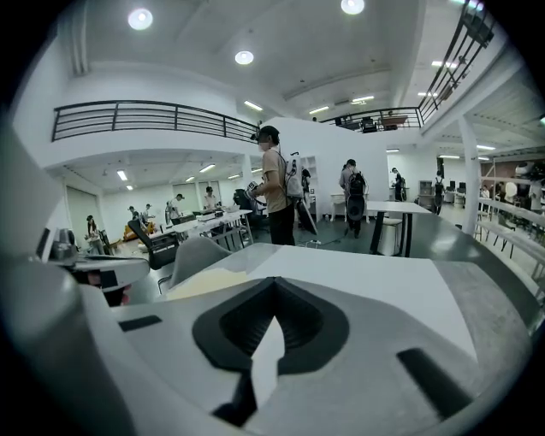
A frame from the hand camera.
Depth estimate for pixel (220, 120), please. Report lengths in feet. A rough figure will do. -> Its depth is about 11ft.
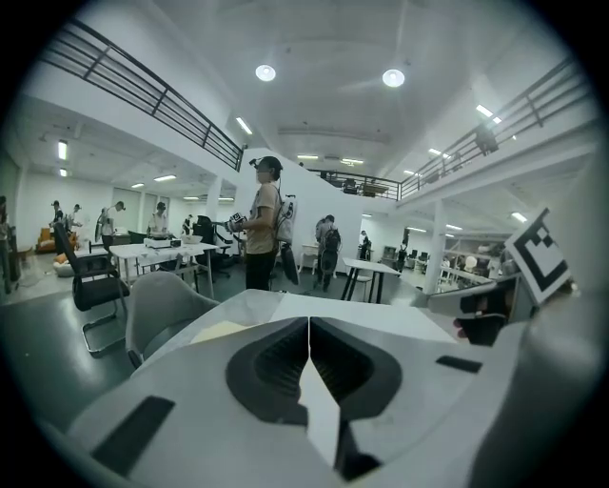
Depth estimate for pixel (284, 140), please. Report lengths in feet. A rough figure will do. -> Its depth is about 22ft.
